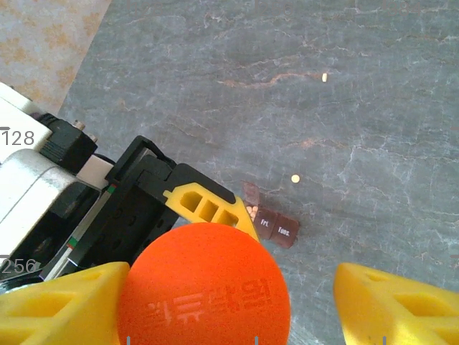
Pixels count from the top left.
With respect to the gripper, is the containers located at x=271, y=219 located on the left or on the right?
right
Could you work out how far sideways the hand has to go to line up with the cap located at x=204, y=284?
left: 0.8 cm
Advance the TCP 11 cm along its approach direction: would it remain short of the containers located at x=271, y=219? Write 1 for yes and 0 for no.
1
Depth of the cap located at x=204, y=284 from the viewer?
7.8 cm
